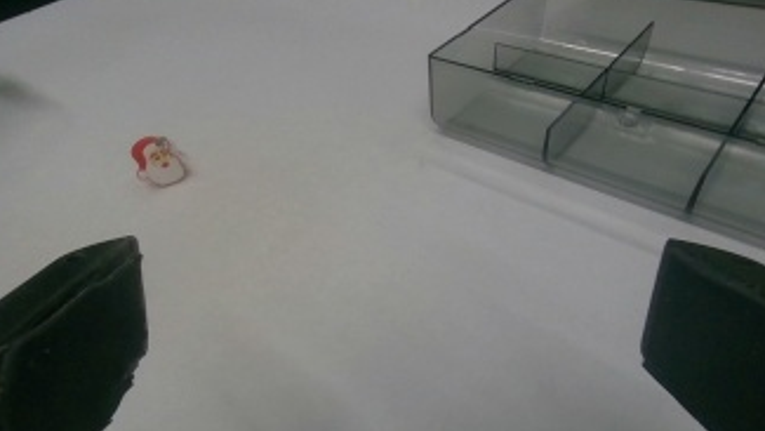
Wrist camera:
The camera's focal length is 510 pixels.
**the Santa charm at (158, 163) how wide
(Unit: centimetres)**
2 centimetres

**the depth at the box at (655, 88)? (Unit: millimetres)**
260 millimetres

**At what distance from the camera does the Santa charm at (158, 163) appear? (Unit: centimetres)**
26 centimetres

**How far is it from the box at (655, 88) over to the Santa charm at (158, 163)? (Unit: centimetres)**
26 centimetres

